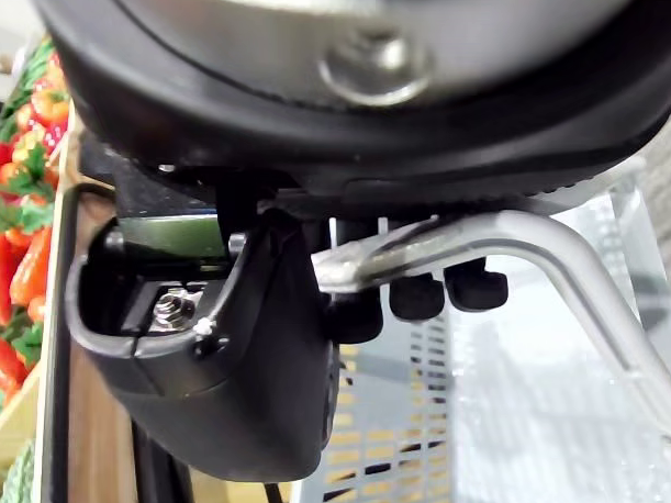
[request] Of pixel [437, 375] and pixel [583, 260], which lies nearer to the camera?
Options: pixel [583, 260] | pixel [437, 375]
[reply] pixel [583, 260]
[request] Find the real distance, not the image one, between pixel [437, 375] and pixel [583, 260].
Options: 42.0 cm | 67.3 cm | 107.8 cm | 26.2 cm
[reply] 26.2 cm
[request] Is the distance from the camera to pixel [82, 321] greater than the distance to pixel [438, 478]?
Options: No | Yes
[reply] No
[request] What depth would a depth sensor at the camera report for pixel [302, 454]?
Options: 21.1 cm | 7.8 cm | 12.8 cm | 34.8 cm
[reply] 7.8 cm
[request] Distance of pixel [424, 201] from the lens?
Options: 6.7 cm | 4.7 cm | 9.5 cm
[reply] 6.7 cm
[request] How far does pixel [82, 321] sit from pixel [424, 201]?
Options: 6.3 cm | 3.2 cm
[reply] 6.3 cm
